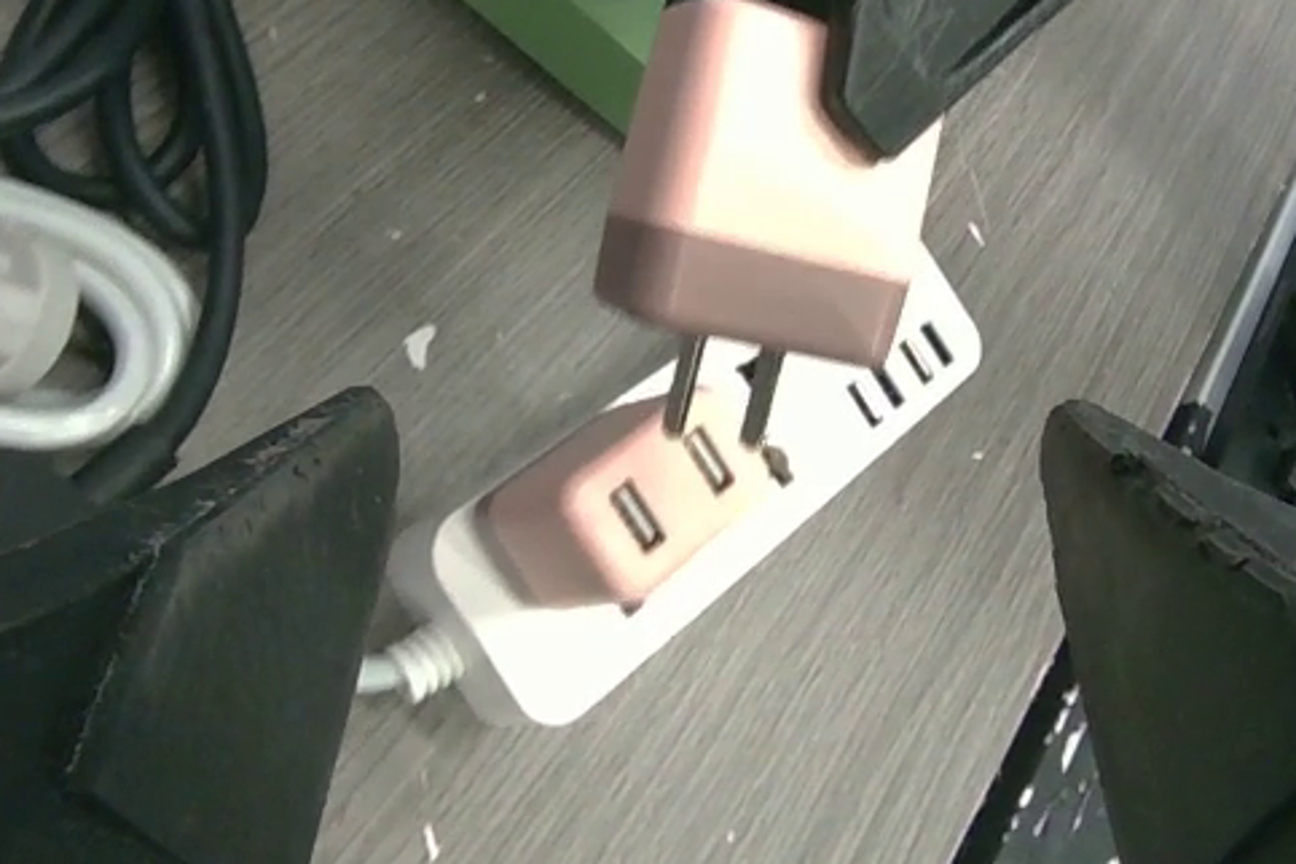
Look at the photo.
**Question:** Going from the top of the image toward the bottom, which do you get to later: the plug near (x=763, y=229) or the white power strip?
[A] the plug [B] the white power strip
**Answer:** B

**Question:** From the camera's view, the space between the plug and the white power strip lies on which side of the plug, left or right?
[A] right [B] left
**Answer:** B

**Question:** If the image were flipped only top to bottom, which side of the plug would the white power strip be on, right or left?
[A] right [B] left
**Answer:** B

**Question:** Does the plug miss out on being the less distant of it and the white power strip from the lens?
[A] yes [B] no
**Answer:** B

